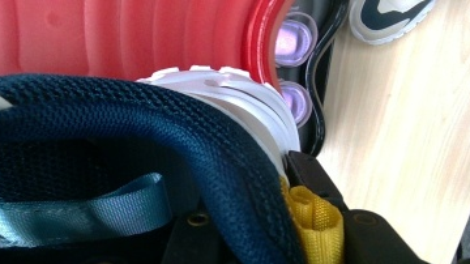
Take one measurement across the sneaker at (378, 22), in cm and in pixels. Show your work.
True size ≈ 9.1 cm
Edge pixels: (350, 22), (419, 22)
Size in the image = 419 - 350 = 69 px
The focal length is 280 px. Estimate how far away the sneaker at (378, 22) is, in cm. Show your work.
Depth = focal length × true size / size in the image = 280 × 9.1 / 69 = 36.9 cm
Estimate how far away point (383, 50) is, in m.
0.42
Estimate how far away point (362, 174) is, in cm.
46.1
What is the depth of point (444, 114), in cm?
40.5
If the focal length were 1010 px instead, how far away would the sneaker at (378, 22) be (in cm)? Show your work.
Depth = focal length × true size / size in the image = 1010 × 9.1 / 69 = 133.2 cm
